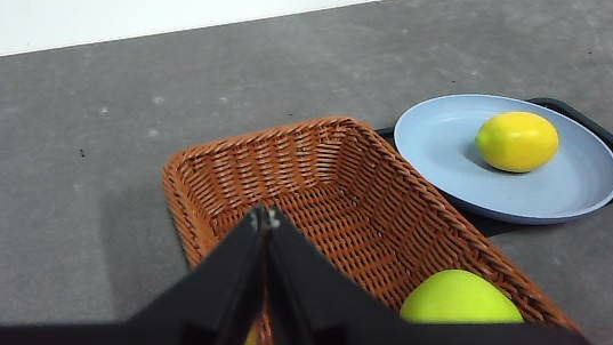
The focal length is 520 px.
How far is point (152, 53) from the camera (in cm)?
75.5
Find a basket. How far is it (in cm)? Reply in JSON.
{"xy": [330, 186], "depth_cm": 49.1}
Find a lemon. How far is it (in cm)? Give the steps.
Pixel: (516, 141)
Endpoints: (517, 112), (517, 173)
Size in pixels = 173 - 112 = 61 px
Actual size ≈ 5.7 cm
Distance from the camera = focal length · actual size / size in pixels = 520 · 5.7 / 61 = 48.6 cm
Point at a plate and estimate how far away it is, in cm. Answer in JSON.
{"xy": [438, 143], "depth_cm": 55.2}
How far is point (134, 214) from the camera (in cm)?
47.6
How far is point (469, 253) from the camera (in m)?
0.363
